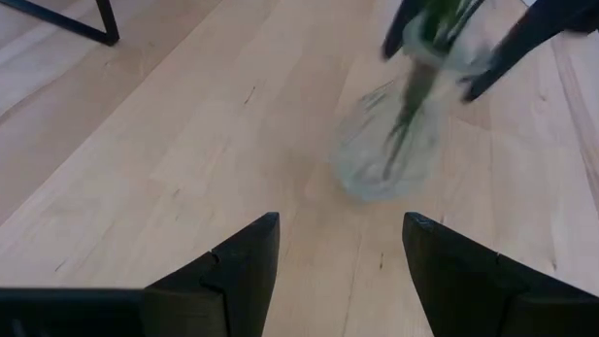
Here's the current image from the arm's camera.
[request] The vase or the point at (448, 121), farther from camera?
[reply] the point at (448, 121)
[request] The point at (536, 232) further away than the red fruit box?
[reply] no red fruit box in this image
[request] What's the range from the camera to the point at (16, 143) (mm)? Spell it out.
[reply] one hundred ninety millimetres
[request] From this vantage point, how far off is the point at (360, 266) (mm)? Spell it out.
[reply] one hundred ninety-three millimetres
